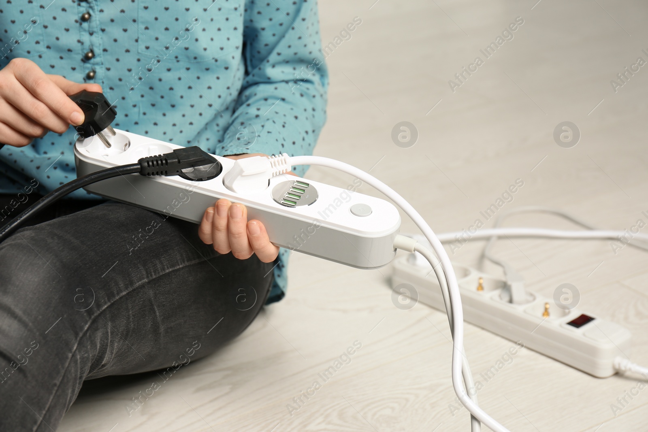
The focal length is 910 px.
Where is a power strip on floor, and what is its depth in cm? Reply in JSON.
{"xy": [523, 318], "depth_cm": 104.6}
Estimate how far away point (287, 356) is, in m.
1.037
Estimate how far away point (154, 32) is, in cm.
95.4
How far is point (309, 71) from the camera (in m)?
1.080
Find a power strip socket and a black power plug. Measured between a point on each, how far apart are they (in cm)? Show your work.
Power strip socket: at (284, 225), depth ≈ 79.4 cm
Black power plug: at (183, 164), depth ≈ 81.2 cm
Gap in the image plane ≈ 10.6 cm
Depth gap = 81.2 - 79.4 = 1.8 cm
Straight-line distance = sqrt(gap in the image plane^2 + depth gap^2) = sqrt(10.6^2 + 1.8^2) = 10.8 cm
